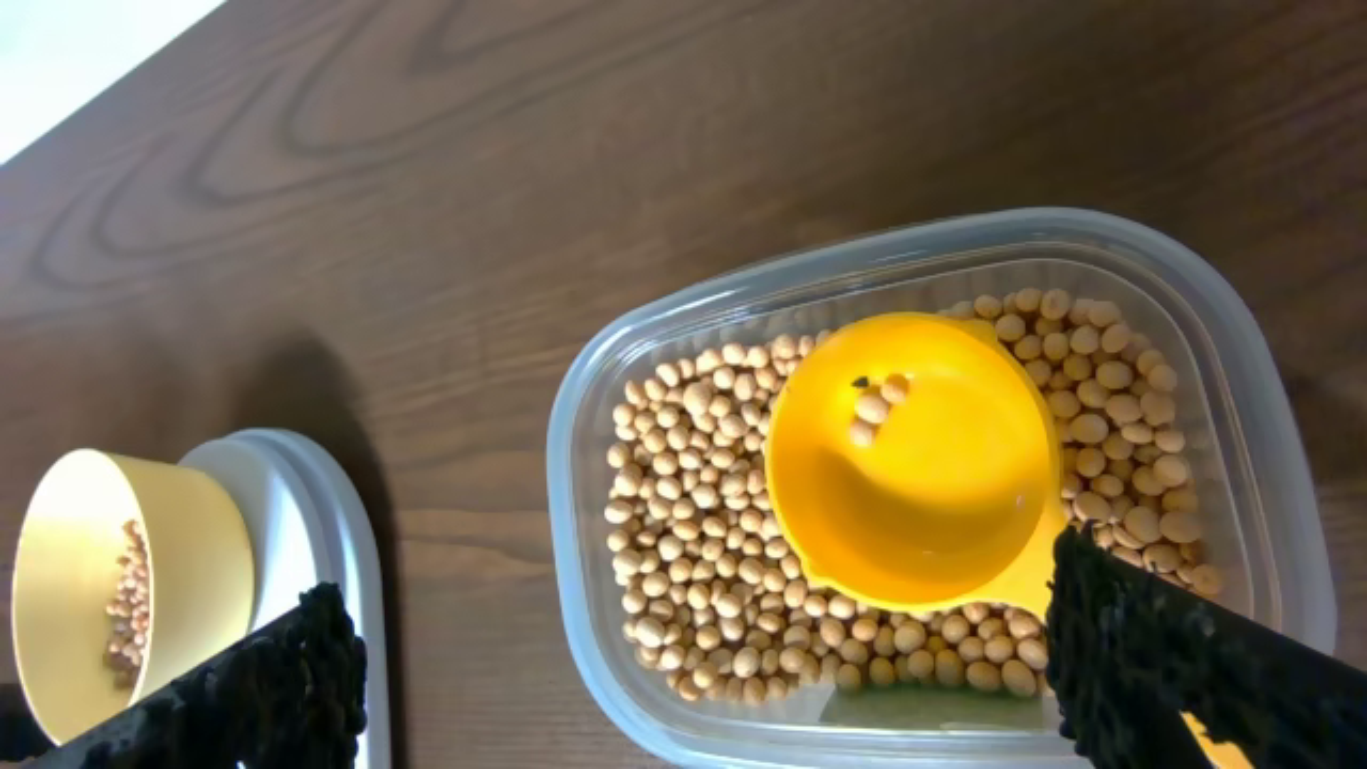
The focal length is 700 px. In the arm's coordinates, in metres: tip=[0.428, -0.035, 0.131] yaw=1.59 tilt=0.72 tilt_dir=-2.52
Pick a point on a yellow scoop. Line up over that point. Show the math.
Yellow scoop: pixel (908, 462)
Where the gripper would land: (820, 572)
Error right in the picture ≈ 0.017 m
Error up in the picture ≈ 0.026 m
Picture right, in the arm's axes = (cos(yaw), sin(yaw)) = (cos(1.59), sin(1.59)) = (-0.019, 1.000)
Picture up, in the arm's axes = (-sin(yaw), cos(yaw)) = (-1.000, -0.019)
Move = error right * picture right + error up * picture up = 0.017 * (-0.019, 1.000) + 0.026 * (-1.000, -0.019) = (-0.026, 0.017) m
Target = tip + move = (0.428, -0.035) + (-0.026, 0.017) = (0.402, -0.018) m
Distance to move = sqrt((-0.026)^2 + 0.017^2) = 0.031 m
Lined up already (within 0.02 m)? 0.031 >= 0.02, so no
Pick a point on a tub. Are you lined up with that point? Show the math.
Tub: pixel (588, 406)
Where the gripper would land: (820, 572)
Error right in the picture ≈ -0.063 m
Error up in the picture ≈ 0.041 m
Picture right, in the arm's axes = (cos(yaw), sin(yaw)) = (cos(1.59), sin(1.59)) = (-0.019, 1.000)
Picture up, in the arm's axes = (-sin(yaw), cos(yaw)) = (-1.000, -0.019)
Move = error right * picture right + error up * picture up = -0.063 * (-0.019, 1.000) + 0.041 * (-1.000, -0.019) = (-0.040, -0.064) m
Target = tip + move = (0.428, -0.035) + (-0.040, -0.064) = (0.388, -0.099) m
Distance to move = sqrt((-0.040)^2 + (-0.064)^2) = 0.075 m
Lined up (within 0.02 m)? 0.075 >= 0.02, so no
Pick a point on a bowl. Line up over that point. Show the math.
Bowl: pixel (88, 599)
Where the gripper would land: (820, 572)
Error right in the picture ≈ -0.346 m
Error up in the picture ≈ -0.035 m
Picture right, in the arm's axes = (cos(yaw), sin(yaw)) = (cos(1.59), sin(1.59)) = (-0.019, 1.000)
Picture up, in the arm's axes = (-sin(yaw), cos(yaw)) = (-1.000, -0.019)
Move = error right * picture right + error up * picture up = -0.346 * (-0.019, 1.000) + (-0.035) * (-1.000, -0.019) = (0.042, -0.345) m
Target = tip + move = (0.428, -0.035) + (0.042, -0.345) = (0.470, -0.380) m
Distance to move = sqrt(0.042^2 + (-0.345)^2) = 0.348 m
Lined up already (within 0.02 m)? 0.348 >= 0.02, so no
